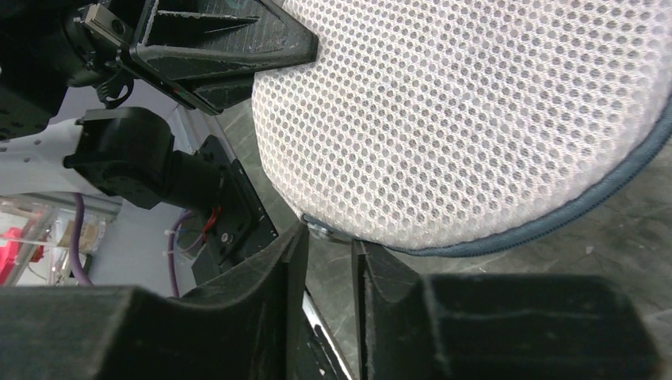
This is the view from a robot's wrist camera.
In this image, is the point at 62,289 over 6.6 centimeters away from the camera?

no

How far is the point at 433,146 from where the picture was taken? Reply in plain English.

Judging by eye, the point at 433,146 is 12.1 centimeters from the camera.

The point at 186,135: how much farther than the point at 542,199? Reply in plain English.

The front-to-back separation from the point at 542,199 back to the point at 186,135 is 45.3 centimeters.

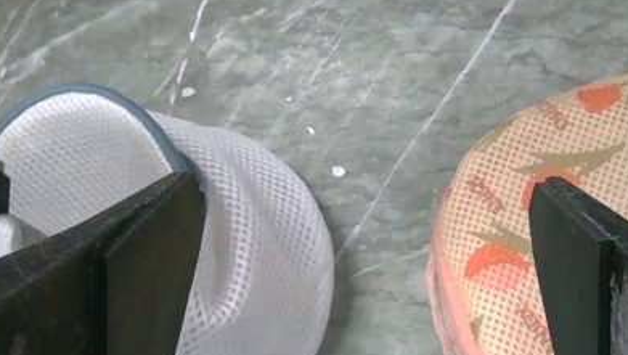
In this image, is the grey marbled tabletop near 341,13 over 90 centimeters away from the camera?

no

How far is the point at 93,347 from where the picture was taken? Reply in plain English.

Judging by eye, the point at 93,347 is 10.4 centimeters from the camera.

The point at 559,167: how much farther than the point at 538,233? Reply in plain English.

The front-to-back separation from the point at 538,233 back to the point at 559,167 is 18.0 centimeters.

